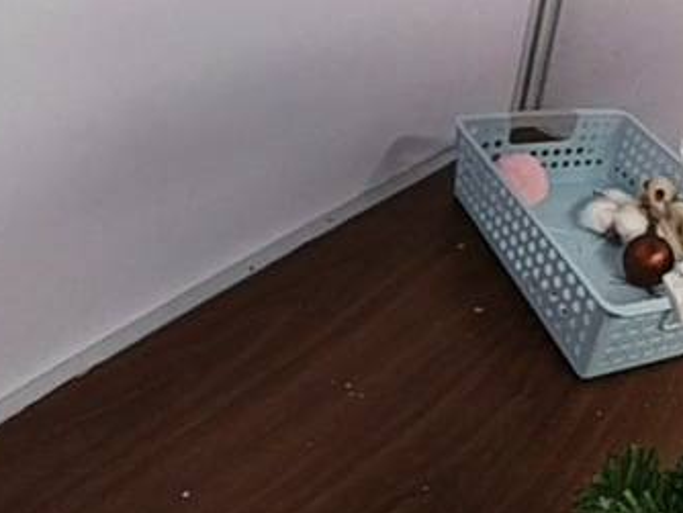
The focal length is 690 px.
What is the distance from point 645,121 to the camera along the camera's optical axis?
30.67 inches

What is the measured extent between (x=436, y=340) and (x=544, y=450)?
127mm

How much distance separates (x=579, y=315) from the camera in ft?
1.576

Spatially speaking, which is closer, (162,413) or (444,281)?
(162,413)

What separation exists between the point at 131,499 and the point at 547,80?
716mm

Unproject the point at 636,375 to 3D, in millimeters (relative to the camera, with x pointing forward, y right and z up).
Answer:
(506, 233, -95)

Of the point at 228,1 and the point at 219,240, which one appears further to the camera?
the point at 219,240

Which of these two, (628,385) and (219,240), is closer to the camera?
(628,385)

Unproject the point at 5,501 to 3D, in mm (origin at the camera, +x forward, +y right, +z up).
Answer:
(401, -225, -159)

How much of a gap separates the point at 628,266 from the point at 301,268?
29.1 cm

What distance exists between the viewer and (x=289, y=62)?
55.7cm

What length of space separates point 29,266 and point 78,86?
131 mm

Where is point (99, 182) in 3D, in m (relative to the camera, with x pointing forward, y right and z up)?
(0.474, -0.175, 0.053)

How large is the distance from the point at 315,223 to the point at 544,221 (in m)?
0.226

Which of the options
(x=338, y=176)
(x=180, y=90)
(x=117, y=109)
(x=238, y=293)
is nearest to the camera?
(x=117, y=109)

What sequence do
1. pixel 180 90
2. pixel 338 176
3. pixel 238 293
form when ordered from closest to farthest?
pixel 180 90, pixel 238 293, pixel 338 176

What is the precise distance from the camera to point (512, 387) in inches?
19.51

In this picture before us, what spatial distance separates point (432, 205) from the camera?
68.0 cm

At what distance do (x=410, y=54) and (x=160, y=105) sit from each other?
285 millimetres

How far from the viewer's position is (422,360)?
1.693ft

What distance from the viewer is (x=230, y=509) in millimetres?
409

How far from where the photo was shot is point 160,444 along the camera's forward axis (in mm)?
446

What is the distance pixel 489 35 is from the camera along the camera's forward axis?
0.753m
